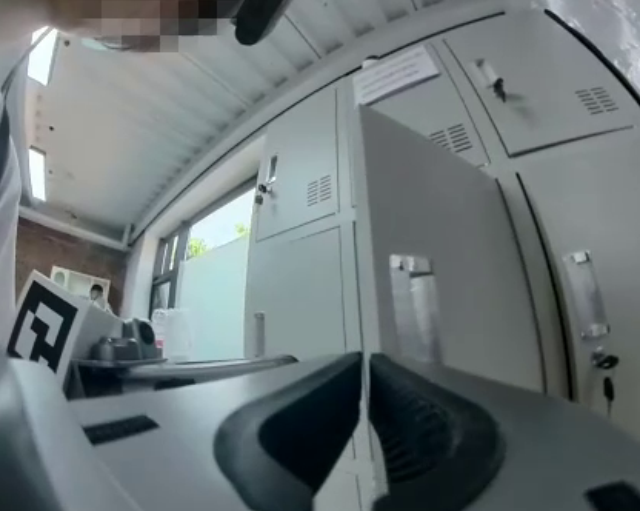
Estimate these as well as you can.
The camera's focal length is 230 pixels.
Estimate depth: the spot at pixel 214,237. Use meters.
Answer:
Its depth is about 2.560 meters.
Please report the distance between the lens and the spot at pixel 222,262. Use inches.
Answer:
Approximately 89.3 inches.
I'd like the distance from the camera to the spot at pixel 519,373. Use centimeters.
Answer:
It's roughly 17.2 centimeters from the lens.
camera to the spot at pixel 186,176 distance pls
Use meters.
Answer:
Roughly 2.316 meters.
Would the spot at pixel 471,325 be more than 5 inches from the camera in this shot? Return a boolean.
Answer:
True
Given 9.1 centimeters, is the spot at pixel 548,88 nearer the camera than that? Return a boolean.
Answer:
False
